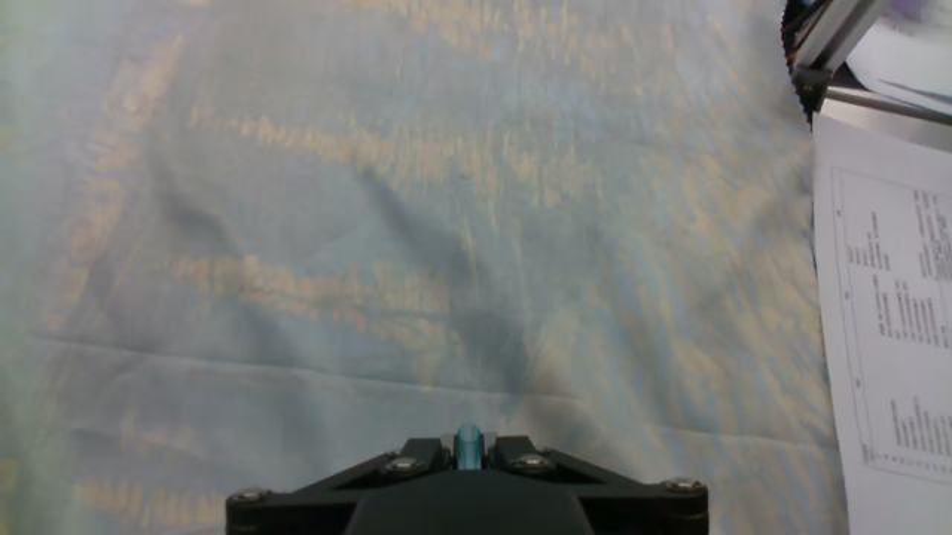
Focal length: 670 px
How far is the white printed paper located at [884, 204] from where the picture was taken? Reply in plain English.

Its depth is about 0.483 meters.

